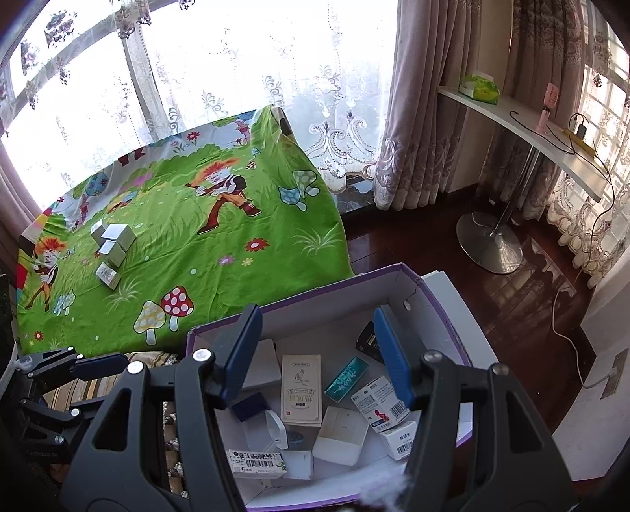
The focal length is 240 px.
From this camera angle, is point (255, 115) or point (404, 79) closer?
point (255, 115)

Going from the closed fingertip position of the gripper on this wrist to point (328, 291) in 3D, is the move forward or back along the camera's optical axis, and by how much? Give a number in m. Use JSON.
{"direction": "forward", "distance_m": 0.169}

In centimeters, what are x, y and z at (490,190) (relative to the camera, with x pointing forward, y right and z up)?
(126.4, 111.3, 35.0)

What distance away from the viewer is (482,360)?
0.991 feet

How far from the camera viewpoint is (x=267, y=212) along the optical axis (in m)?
0.40

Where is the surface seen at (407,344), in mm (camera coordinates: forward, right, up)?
(82, 34, -38)

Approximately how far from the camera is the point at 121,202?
0.50 m

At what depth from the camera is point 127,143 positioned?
0.61 meters

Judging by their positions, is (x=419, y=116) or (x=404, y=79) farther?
(x=419, y=116)

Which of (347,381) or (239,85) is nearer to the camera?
(347,381)

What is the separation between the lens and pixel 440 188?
1142mm

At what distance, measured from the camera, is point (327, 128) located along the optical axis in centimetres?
89.3

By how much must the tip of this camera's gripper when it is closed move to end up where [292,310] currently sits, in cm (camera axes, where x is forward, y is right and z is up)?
(17.5, -3.6, -4.9)

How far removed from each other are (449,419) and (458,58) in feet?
3.42

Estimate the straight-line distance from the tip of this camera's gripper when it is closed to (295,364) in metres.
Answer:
0.20

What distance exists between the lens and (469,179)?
3.978 ft

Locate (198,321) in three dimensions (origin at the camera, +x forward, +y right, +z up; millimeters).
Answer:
(276, -157, -100)

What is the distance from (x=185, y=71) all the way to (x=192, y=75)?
0.108ft

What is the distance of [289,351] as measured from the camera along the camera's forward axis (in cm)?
34.6

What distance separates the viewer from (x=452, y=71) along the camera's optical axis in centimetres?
62.7

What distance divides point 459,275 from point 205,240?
1.05 m

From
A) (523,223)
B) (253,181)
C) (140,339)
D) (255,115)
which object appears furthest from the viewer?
(523,223)

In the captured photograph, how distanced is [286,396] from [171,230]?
1.142ft

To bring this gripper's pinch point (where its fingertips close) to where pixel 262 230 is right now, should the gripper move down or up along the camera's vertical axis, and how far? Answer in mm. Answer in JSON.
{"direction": "up", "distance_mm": 59}

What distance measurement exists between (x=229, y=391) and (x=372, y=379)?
307 millimetres

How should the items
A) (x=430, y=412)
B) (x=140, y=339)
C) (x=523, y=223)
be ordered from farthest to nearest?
(x=523, y=223), (x=140, y=339), (x=430, y=412)

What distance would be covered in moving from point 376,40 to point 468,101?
0.39 m
